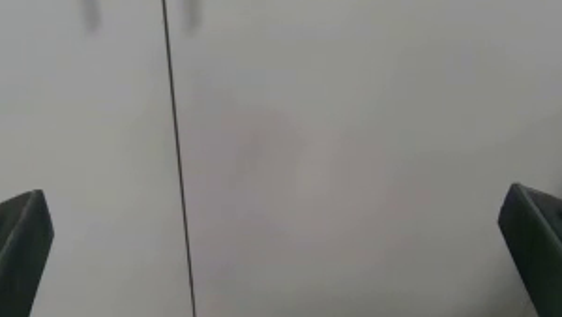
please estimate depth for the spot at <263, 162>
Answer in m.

It's roughly 0.616 m from the lens.

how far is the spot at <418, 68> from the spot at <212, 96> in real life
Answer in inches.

Roughly 7.2 in in a straight line.

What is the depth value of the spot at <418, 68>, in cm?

Looks like 56.0 cm.

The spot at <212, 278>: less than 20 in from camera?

No.

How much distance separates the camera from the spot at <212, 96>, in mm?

Around 565 mm.

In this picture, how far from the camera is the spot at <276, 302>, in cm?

About 75.7 cm.

